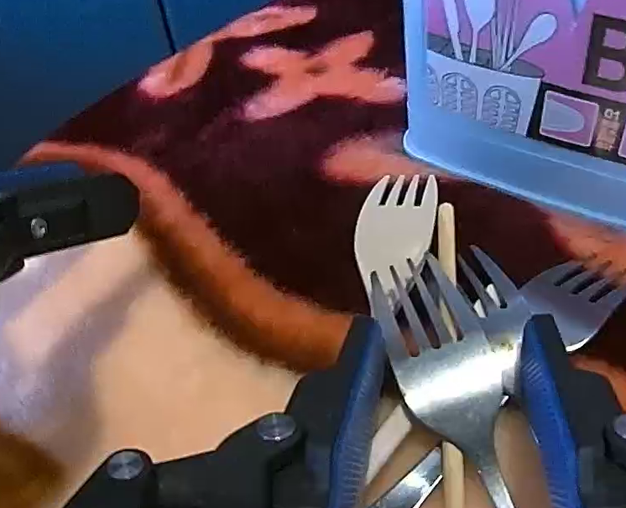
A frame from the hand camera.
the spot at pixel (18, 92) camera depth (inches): 22.5
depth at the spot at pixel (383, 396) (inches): 5.0
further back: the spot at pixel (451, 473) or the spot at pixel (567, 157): spot at pixel (567, 157)
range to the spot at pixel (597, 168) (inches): 6.1
